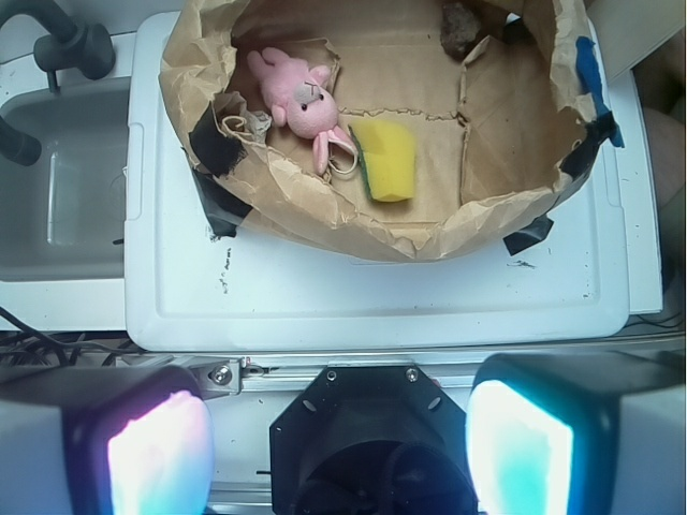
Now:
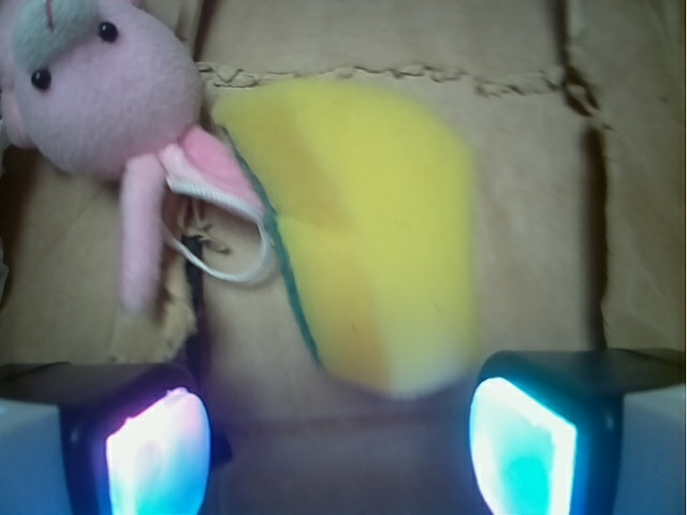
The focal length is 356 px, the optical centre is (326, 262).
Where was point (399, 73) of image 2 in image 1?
[399, 111]
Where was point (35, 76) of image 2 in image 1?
[303, 106]
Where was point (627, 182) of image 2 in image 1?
[477, 151]
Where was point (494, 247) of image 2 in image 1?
[427, 170]
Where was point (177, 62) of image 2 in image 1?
[335, 106]
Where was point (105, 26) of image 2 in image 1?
[321, 95]
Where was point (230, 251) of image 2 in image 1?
[341, 165]
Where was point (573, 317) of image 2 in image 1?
[453, 195]
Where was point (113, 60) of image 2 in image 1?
[322, 104]
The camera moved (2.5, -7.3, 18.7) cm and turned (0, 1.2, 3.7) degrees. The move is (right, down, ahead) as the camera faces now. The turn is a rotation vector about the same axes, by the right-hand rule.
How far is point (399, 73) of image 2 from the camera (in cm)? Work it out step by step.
In image 1: (399, 111)
Lens distortion: small
With the camera's turn undone = (399, 111) rotated by (0, -1.2, -3.7) degrees = (381, 107)
Disparity in y = 107 - 73 = 34 px
Pixels from centre = 107 - 262 = -155 px
Depth = (focal length × move down - pixels from centre × move ahead) / disparity = (356 × (-7.3) - (-155) × 18.7) / 34 = (-2598.8 - (-2898.5)) / 34 = 299.7 / 34 = 8.8 cm
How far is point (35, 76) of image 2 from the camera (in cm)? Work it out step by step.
In image 1: (303, 106)
Lens distortion: too large to triangulate
Depth by eye ≈ 5.9 cm
